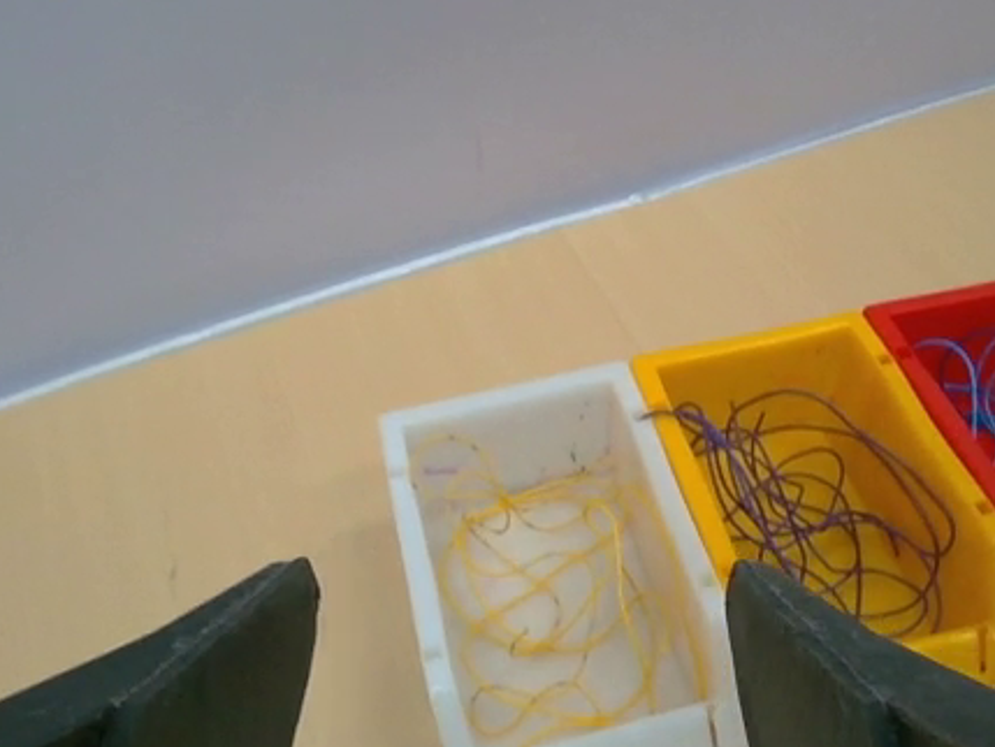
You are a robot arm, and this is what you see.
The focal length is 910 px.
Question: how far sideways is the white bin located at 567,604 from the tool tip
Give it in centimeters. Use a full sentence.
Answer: The lateral offset of the white bin located at 567,604 from the gripper fingertips is 1.2 cm right.

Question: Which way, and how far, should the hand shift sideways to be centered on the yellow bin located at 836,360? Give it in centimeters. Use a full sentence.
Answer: The lateral offset of the yellow bin located at 836,360 from the gripper fingertips is 14.7 cm right.

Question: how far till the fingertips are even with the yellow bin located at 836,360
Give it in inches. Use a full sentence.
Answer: To be level with the yellow bin located at 836,360, the gripper must still advance 9.9 in.

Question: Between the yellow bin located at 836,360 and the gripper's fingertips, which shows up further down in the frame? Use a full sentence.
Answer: In the frame, the gripper's fingertips appear further down.

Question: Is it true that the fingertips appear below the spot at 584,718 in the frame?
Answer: No.

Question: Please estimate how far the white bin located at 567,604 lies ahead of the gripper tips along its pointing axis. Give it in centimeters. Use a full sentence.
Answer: Moving straight along its axis, the tool tip reaches the level of the white bin located at 567,604 after 14.7 cm.

